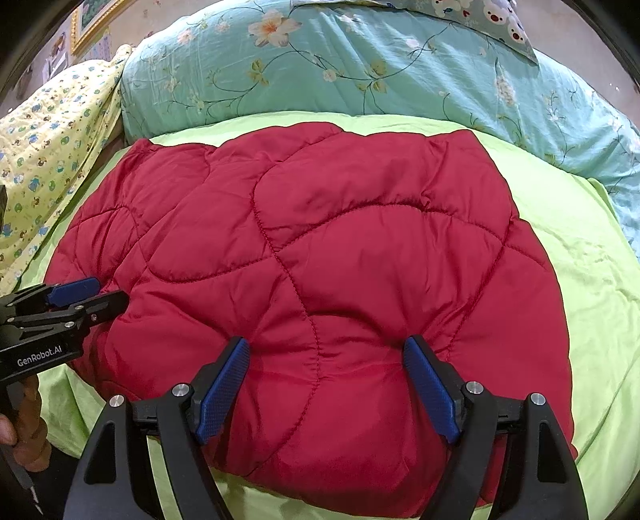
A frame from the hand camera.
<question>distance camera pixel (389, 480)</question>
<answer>7.3 cm or so.</answer>
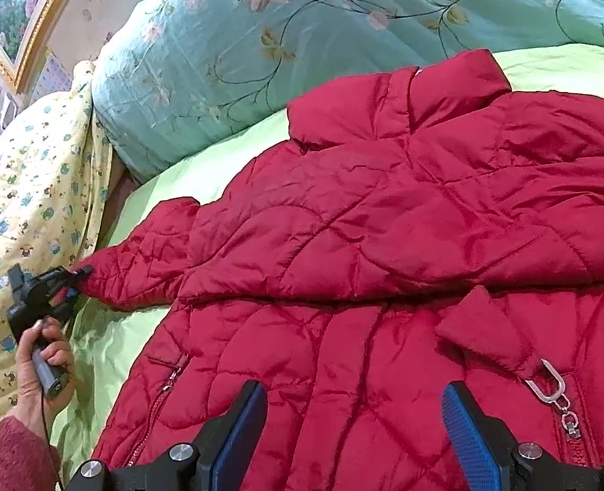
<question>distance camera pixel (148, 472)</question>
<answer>6.2 cm or so.</answer>
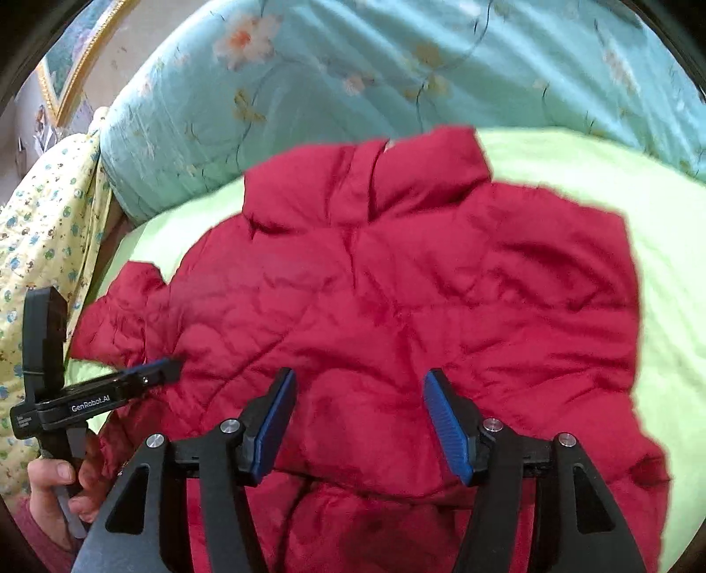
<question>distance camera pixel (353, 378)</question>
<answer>13.7 cm or so.</answer>
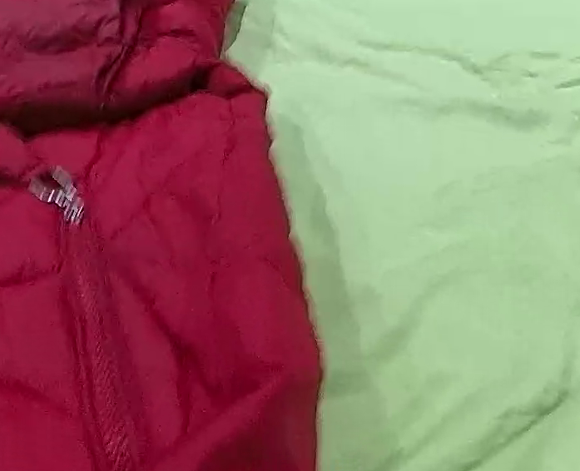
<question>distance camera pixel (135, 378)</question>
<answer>14.8 cm or so.</answer>
